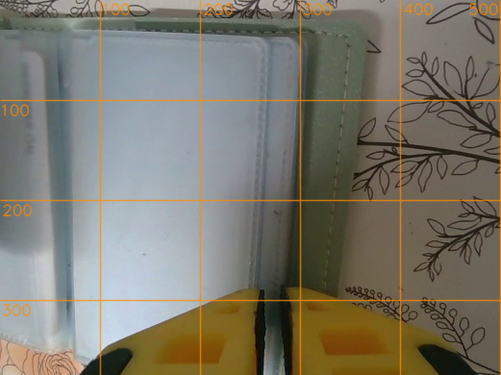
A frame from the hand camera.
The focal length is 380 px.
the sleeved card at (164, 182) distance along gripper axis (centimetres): 1.6
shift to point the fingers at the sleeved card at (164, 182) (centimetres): left by 2.8 / up by 2.6
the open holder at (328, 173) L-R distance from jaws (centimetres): right by 1.3
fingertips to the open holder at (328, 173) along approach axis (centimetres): 1.1
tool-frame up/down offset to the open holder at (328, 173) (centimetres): up by 3.1
